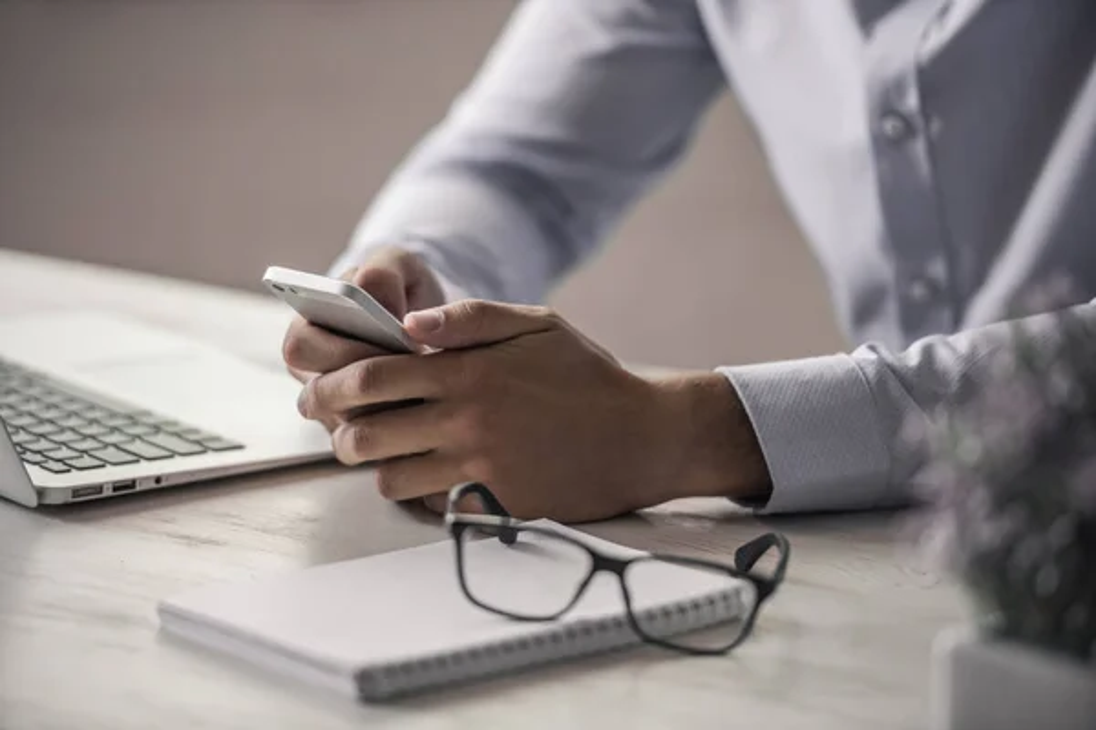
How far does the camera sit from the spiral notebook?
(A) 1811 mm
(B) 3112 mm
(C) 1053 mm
C

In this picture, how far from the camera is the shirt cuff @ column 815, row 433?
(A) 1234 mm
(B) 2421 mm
A

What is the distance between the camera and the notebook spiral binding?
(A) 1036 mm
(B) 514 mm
A

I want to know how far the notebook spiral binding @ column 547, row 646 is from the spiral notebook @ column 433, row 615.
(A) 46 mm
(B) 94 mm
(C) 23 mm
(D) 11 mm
A

